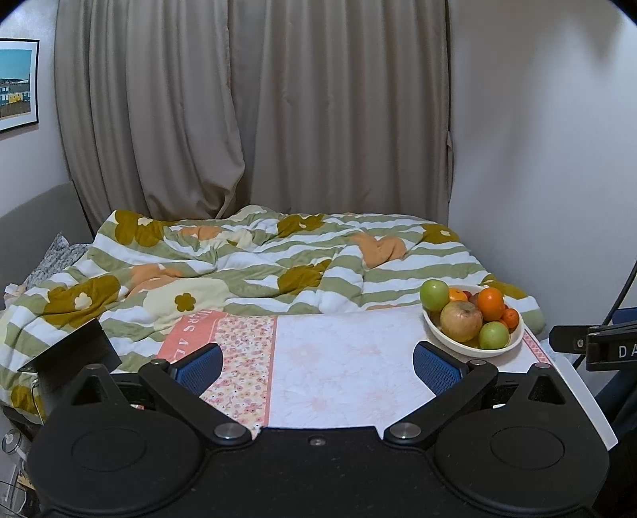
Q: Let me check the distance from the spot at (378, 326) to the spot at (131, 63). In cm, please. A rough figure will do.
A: approximately 160 centimetres
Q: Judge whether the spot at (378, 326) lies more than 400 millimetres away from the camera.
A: yep
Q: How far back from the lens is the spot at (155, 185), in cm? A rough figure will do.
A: approximately 132 centimetres
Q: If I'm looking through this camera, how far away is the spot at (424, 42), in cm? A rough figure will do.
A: approximately 111 centimetres
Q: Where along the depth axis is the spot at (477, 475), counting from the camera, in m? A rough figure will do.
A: approximately 0.04 metres
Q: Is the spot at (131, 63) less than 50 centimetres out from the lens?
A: nope
